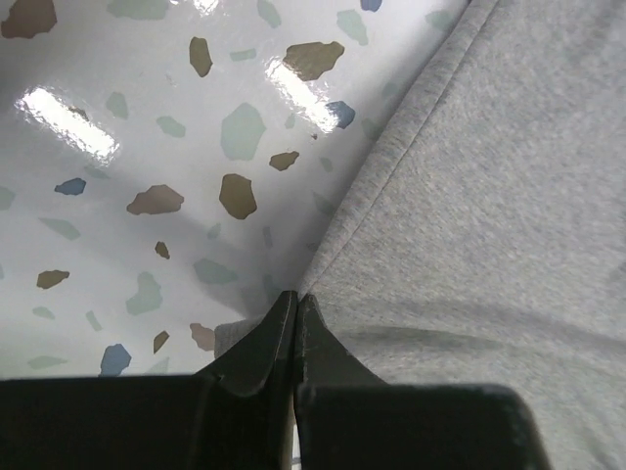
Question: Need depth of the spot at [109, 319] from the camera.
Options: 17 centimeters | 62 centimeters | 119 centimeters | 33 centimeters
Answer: 17 centimeters

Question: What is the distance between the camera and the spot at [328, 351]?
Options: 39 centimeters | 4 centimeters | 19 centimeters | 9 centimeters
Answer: 9 centimeters

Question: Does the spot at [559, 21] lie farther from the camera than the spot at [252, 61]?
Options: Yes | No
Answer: Yes

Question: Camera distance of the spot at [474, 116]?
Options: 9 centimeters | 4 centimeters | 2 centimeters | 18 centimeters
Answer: 18 centimeters

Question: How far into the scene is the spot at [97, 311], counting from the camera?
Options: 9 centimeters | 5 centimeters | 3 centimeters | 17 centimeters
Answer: 17 centimeters

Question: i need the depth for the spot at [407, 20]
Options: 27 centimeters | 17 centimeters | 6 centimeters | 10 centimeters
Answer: 17 centimeters

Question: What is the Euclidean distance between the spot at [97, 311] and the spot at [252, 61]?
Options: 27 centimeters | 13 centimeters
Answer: 13 centimeters

